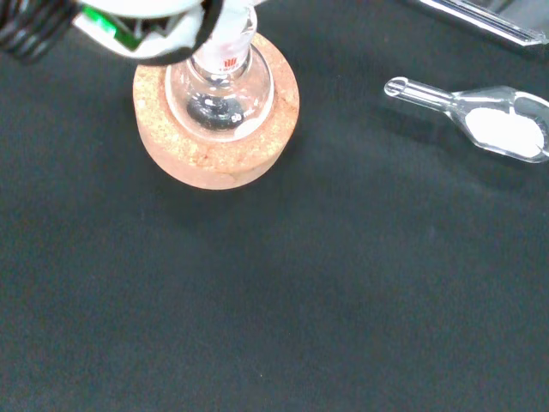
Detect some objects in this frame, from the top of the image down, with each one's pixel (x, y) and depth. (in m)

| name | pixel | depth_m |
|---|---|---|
| glass round-bottom flask | [225, 92] | 0.232 |
| glass weighing funnel | [507, 121] | 0.296 |
| cork ring stand | [191, 160] | 0.238 |

